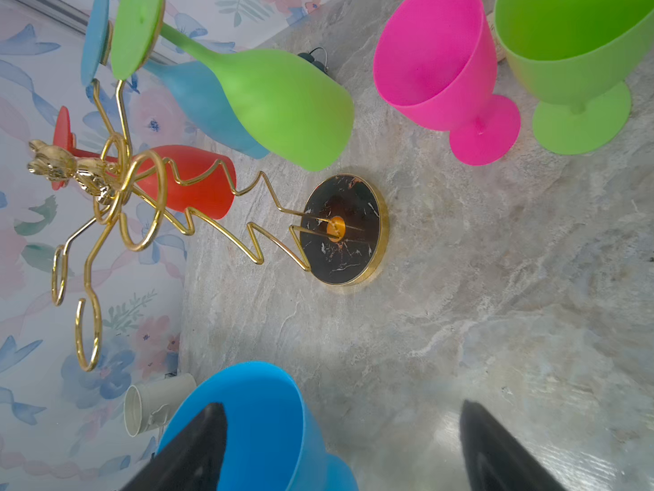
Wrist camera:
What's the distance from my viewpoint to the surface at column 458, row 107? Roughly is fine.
approximately 0.22 meters
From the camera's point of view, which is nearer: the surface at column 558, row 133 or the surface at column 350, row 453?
the surface at column 558, row 133
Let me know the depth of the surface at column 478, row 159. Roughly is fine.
approximately 0.34 meters
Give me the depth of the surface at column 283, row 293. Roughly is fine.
approximately 0.54 meters
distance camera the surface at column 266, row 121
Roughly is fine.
approximately 0.24 meters
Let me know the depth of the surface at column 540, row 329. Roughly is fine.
approximately 0.29 meters
